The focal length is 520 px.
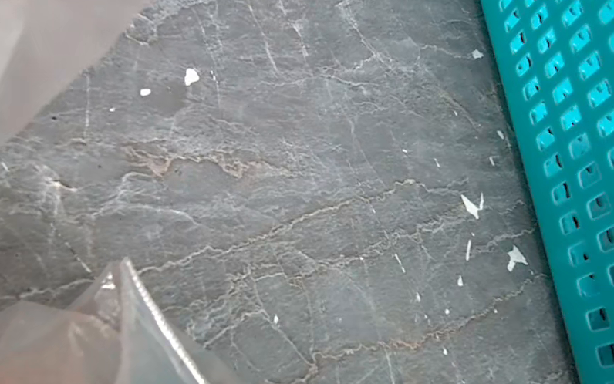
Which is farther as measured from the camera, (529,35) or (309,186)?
(529,35)

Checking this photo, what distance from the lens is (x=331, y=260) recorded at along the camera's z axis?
159 mm

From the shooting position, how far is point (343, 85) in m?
0.190

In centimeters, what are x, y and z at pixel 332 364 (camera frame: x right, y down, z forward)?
(0.7, 4.5, 14.5)

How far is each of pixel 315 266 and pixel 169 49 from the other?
0.256ft

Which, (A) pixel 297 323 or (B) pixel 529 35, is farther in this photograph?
(B) pixel 529 35

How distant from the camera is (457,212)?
0.191 metres

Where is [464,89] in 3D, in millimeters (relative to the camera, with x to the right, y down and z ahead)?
(65, -40, 221)

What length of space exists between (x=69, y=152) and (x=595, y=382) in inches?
6.85

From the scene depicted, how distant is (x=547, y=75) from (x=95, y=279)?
0.558 ft

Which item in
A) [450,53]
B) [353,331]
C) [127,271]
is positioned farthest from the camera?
[450,53]

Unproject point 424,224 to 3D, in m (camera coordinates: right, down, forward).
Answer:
(0.040, 0.011, 0.181)

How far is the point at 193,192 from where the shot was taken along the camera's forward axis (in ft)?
0.481

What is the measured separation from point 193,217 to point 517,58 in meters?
0.148

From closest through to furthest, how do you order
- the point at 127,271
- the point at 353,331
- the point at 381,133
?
the point at 127,271
the point at 353,331
the point at 381,133

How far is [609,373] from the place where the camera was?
168mm

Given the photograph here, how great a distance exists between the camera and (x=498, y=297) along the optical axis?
184 mm

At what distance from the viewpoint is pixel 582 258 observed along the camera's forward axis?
0.594 feet

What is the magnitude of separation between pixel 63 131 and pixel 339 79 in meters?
0.097

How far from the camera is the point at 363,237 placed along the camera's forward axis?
0.168m

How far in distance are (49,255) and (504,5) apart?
0.201 metres

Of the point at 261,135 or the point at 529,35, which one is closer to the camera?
the point at 261,135

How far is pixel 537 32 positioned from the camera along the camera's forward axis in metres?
0.205
